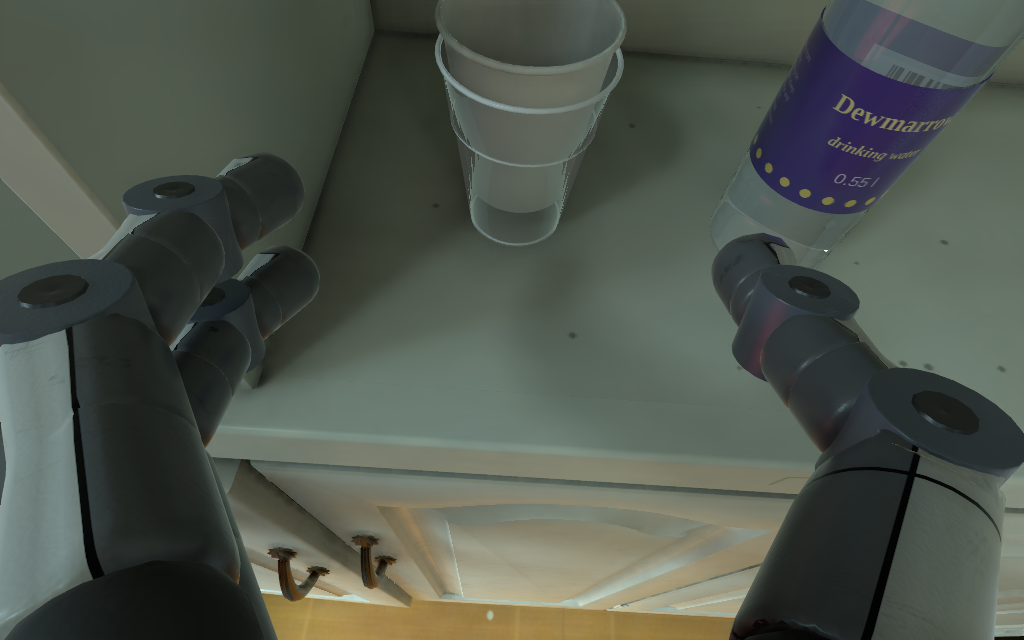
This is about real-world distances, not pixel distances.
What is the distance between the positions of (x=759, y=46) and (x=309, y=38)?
31.8cm

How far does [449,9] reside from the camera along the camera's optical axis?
0.219 meters

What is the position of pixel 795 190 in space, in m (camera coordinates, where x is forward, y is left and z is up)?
(0.238, -0.128, 0.058)

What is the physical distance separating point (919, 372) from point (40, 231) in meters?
0.374

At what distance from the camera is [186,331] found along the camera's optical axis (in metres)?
0.101

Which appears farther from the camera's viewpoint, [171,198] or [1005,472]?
[171,198]

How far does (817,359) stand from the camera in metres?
0.090

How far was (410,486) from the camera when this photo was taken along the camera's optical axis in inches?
11.38

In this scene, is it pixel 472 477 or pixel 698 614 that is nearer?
pixel 472 477

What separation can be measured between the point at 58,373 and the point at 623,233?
276mm

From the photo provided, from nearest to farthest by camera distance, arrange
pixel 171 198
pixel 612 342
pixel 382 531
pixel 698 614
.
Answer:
pixel 171 198 → pixel 612 342 → pixel 382 531 → pixel 698 614

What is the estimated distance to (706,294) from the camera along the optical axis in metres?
0.284

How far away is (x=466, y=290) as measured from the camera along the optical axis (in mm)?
276

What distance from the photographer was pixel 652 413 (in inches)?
9.66

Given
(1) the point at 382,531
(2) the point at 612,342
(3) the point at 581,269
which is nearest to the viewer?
(2) the point at 612,342

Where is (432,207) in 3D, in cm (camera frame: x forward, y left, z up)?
(30.5, 4.6, 6.5)

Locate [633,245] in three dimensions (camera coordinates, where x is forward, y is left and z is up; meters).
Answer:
(0.299, -0.069, 0.042)

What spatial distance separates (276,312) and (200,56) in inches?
4.70

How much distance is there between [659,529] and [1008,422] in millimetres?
331

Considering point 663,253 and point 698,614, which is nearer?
point 663,253

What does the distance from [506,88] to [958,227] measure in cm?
30.2

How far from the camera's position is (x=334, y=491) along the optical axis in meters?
0.307

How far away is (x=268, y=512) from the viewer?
312 millimetres
